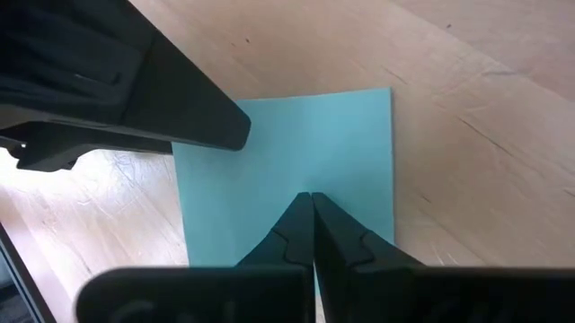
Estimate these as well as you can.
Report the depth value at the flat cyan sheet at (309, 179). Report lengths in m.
0.102
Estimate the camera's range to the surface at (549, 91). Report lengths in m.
0.071
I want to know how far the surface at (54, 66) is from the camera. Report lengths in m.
0.067
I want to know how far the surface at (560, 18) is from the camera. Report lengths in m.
0.069
